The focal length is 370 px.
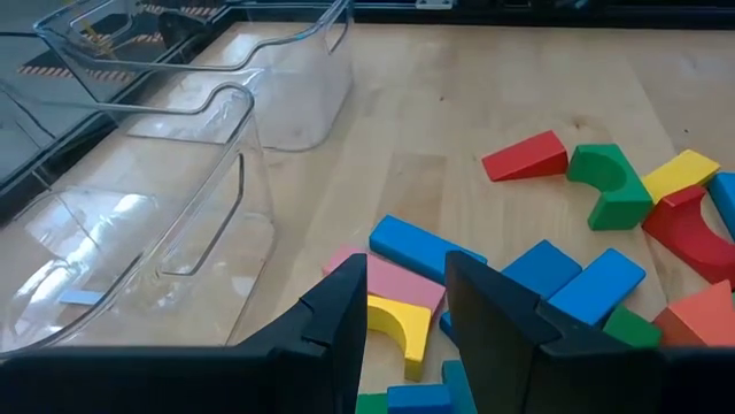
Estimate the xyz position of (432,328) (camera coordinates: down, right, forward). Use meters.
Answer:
(0.068, 0.036, 0.216)

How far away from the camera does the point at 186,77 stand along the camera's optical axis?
438 mm

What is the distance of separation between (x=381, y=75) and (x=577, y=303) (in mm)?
313

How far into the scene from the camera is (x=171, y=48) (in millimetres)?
469

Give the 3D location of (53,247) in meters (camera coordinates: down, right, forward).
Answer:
(0.028, -0.238, 0.277)

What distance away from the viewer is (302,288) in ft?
0.789

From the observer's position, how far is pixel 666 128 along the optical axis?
0.324 meters

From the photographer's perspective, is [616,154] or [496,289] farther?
[616,154]

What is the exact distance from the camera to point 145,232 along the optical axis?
0.281 meters

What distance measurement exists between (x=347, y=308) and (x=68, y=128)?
1.346 ft

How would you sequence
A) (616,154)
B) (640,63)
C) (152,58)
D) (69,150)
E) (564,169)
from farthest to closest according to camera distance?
(152,58)
(640,63)
(69,150)
(564,169)
(616,154)

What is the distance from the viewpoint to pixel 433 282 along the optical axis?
221 millimetres

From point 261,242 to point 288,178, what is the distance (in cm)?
6.8

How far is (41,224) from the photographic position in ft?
0.963

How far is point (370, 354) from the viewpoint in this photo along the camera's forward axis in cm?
20.9

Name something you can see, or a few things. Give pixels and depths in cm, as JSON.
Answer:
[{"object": "pink block", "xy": [391, 282], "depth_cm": 22.2}, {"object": "yellow arch", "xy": [395, 324], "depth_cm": 19.6}]

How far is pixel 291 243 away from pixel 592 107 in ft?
1.010

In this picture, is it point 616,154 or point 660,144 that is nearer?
point 616,154
